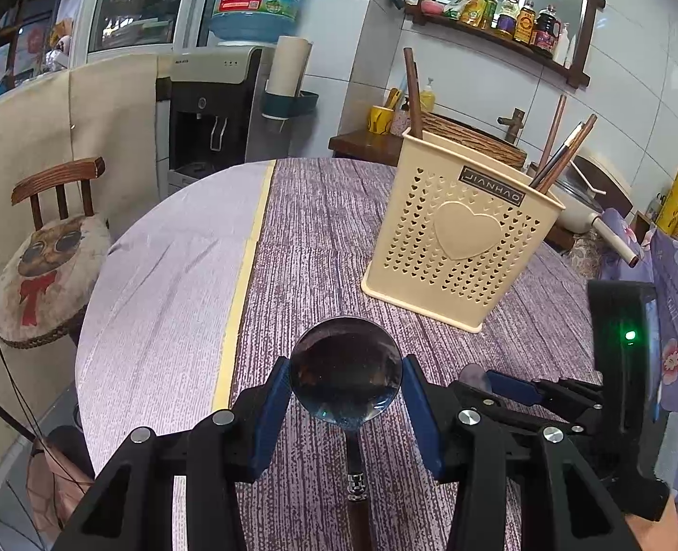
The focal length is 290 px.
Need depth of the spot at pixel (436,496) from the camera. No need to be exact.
141 millimetres
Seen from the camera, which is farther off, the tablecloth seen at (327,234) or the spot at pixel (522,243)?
the tablecloth seen at (327,234)
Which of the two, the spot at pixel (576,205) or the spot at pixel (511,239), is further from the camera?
the spot at pixel (576,205)
